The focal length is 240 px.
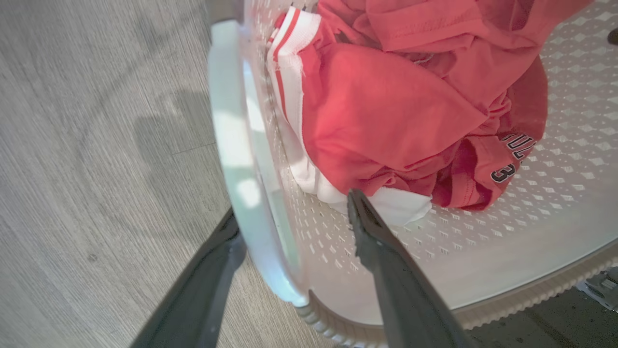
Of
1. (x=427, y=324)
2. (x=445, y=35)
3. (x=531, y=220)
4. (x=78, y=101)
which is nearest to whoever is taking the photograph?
(x=427, y=324)

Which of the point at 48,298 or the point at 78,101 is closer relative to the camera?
the point at 78,101

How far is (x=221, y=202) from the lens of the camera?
0.260 metres

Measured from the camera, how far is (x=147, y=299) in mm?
275

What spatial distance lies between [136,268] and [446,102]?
34.9 centimetres

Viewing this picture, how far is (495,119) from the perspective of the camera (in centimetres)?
21.4

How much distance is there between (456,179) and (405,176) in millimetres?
47

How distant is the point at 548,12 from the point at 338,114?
0.516 feet

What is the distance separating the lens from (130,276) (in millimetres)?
263

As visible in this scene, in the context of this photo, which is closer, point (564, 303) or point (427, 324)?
point (427, 324)

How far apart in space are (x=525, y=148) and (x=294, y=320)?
350 millimetres

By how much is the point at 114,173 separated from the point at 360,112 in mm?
241

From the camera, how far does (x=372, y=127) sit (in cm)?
17.9

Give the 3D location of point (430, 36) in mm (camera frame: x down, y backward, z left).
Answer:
(-86, -154, -82)

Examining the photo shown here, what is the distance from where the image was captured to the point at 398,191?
21.0 cm

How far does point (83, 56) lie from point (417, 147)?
29.6 centimetres

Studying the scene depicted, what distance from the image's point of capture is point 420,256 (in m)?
0.179

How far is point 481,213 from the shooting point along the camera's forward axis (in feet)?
0.675

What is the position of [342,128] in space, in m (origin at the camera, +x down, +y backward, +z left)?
(-0.029, -0.179, -0.026)

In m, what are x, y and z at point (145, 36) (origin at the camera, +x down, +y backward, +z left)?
(-0.115, -0.203, 0.143)

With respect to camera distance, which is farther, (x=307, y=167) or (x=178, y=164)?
(x=178, y=164)

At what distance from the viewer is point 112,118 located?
0.216 metres

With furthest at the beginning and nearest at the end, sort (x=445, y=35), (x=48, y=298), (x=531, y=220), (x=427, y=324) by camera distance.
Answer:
1. (x=48, y=298)
2. (x=531, y=220)
3. (x=445, y=35)
4. (x=427, y=324)
